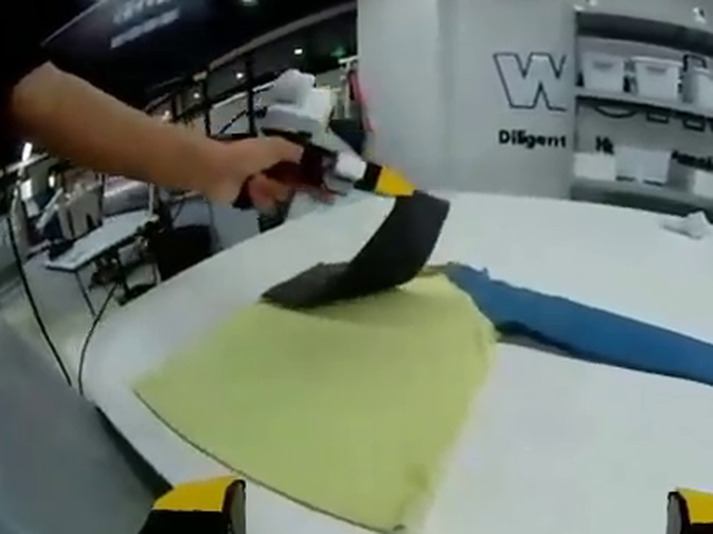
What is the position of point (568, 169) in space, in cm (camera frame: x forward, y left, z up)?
(234.5, -149.2, 77.1)

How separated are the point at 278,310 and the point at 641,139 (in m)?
2.678

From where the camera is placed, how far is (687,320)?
0.330 m

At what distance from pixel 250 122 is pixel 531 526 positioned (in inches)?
194.30

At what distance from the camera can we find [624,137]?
6.583 feet

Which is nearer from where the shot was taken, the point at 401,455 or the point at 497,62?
the point at 401,455

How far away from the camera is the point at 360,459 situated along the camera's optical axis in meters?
0.247

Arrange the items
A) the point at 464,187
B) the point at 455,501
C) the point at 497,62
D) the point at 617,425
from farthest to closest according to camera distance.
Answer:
1. the point at 464,187
2. the point at 497,62
3. the point at 617,425
4. the point at 455,501

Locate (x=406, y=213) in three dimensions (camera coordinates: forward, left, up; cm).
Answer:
(41.2, -5.4, 6.0)

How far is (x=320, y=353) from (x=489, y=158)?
2651mm

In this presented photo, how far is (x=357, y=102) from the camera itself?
2.720m

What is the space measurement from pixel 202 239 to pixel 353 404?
264.2 cm

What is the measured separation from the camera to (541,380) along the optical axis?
0.966ft

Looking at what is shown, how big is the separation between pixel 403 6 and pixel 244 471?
120.72 inches

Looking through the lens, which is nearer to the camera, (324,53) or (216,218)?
(216,218)

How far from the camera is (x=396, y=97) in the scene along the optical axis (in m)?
2.651

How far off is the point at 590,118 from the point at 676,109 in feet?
2.500

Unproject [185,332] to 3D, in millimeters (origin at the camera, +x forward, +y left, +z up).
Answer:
(500, 256, -85)

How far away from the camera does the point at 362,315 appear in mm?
462

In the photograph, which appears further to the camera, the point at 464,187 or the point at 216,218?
the point at 464,187

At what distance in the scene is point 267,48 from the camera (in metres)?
3.890

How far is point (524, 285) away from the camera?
1.596 feet

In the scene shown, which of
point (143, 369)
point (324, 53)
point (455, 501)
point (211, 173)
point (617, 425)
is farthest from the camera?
point (324, 53)
